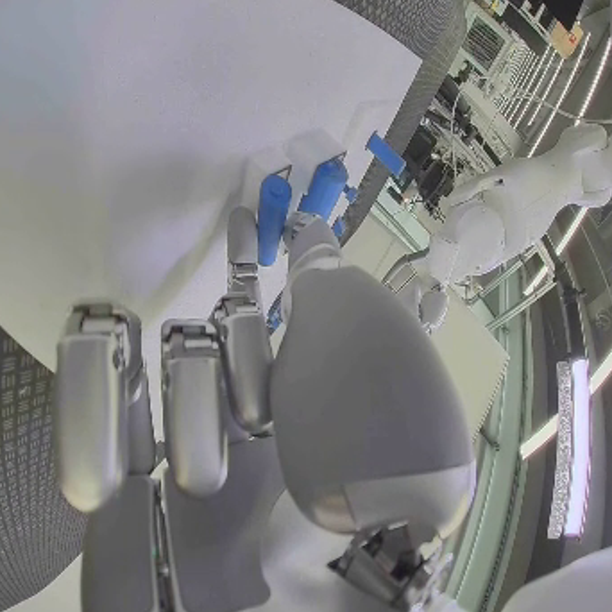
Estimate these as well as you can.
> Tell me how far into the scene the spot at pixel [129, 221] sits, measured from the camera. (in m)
~0.068m
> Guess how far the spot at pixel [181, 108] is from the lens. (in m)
~0.059m
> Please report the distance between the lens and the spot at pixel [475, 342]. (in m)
~1.190m
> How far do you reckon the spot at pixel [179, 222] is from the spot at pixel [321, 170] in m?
~0.084m
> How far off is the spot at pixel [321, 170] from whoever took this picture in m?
~0.133m
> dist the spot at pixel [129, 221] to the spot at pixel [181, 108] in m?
~0.036m
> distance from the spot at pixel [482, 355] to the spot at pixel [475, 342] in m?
~0.083m
